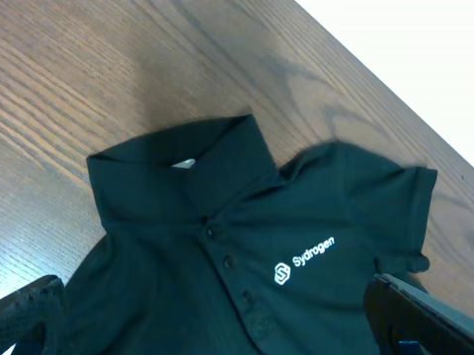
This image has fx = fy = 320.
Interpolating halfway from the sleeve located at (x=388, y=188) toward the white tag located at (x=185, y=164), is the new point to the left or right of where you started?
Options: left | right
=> left
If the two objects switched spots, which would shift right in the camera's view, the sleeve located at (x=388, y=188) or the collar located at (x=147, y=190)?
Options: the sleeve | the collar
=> the collar
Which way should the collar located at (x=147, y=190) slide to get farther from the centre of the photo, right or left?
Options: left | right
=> left
